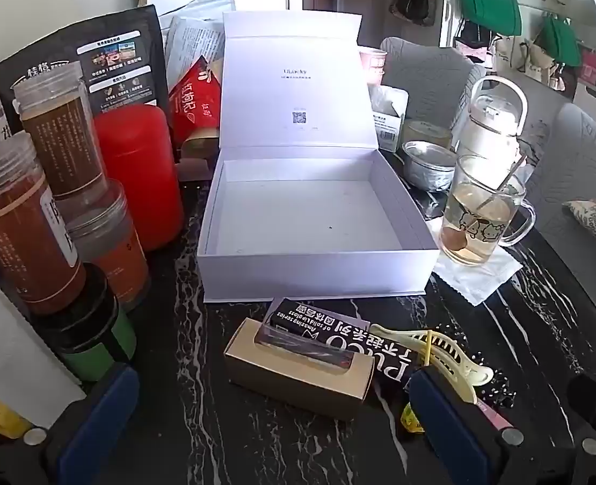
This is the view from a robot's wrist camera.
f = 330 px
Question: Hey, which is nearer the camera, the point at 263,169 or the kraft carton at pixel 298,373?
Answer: kraft carton at pixel 298,373

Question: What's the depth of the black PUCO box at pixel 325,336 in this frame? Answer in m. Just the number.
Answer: 0.241

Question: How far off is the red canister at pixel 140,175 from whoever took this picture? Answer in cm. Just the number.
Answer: 29.4

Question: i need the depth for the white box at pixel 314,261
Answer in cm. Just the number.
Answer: 28.1

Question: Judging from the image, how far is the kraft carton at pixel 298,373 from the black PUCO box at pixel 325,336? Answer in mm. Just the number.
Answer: 44

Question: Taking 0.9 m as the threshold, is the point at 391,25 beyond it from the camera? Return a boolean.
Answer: true

